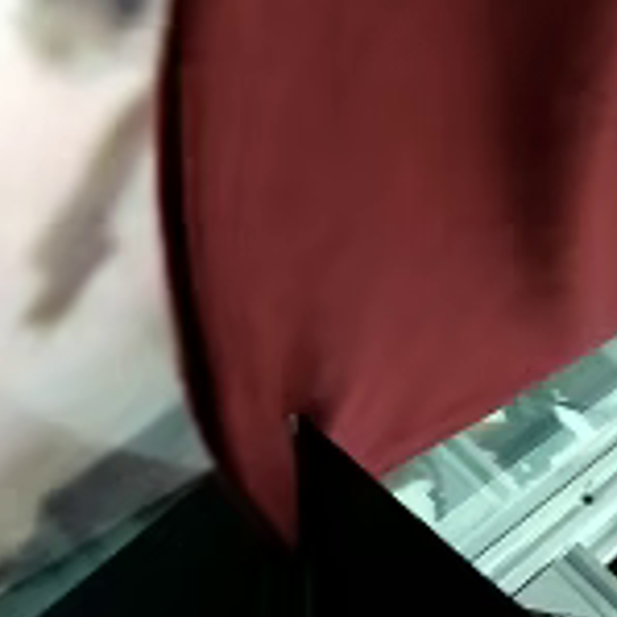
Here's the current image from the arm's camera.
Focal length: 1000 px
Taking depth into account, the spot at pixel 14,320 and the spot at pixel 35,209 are two centimetres apart.
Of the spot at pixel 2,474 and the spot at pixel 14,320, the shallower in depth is the spot at pixel 14,320.
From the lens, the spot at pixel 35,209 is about thirteen centimetres away.
